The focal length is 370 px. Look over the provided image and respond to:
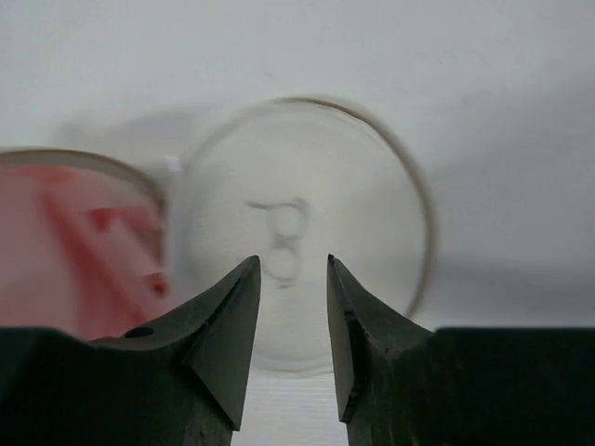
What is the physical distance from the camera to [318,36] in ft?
0.684

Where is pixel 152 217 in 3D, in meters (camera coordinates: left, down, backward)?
(0.101, -0.002, -0.241)

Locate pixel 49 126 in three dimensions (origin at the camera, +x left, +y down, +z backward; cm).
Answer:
(20.6, -7.6, -29.2)

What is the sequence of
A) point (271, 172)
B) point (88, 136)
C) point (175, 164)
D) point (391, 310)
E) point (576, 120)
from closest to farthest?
1. point (391, 310)
2. point (576, 120)
3. point (271, 172)
4. point (175, 164)
5. point (88, 136)

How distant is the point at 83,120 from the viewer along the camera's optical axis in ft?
0.913

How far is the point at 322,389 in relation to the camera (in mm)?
218

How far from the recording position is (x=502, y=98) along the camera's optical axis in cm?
17.7

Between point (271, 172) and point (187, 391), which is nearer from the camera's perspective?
point (187, 391)

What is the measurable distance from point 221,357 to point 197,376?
0.019 m

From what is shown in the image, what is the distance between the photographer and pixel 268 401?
231 millimetres

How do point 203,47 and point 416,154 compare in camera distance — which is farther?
point 203,47

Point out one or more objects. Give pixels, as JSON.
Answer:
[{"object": "bra", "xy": [74, 250]}]

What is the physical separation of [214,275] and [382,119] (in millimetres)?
143

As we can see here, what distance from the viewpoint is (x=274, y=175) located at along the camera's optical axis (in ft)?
0.727

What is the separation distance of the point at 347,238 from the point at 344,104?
0.247 feet

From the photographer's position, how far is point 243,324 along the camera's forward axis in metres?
0.118

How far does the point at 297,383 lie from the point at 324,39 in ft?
0.670

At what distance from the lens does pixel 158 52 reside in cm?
25.0
